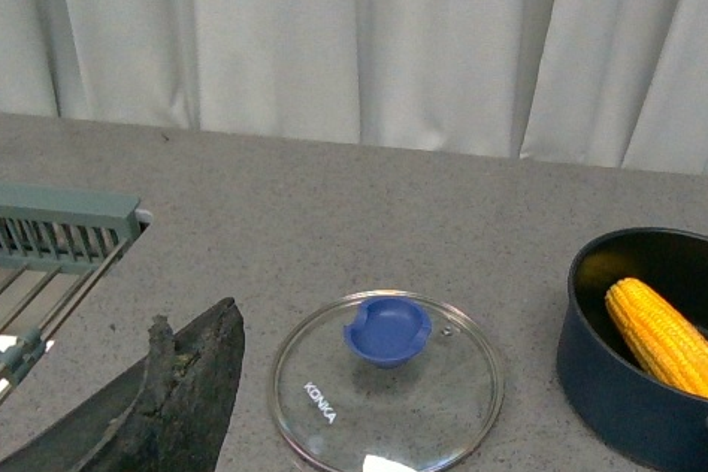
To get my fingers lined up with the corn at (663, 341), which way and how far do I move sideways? 14.9 cm to the right
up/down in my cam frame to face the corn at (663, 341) Down
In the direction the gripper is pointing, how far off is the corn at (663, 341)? Around 22.9 cm
